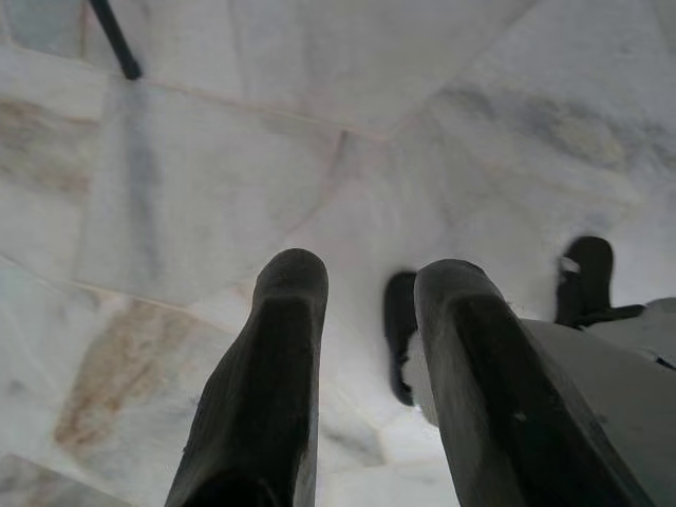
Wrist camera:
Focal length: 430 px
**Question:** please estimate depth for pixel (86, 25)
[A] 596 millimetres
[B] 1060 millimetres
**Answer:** [A]

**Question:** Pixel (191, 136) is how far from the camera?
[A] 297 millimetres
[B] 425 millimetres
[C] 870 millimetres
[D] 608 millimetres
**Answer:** [D]

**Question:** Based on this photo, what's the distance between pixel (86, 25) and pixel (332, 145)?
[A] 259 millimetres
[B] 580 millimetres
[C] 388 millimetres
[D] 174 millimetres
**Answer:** [C]

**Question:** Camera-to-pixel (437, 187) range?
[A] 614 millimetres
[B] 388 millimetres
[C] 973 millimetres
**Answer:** [A]

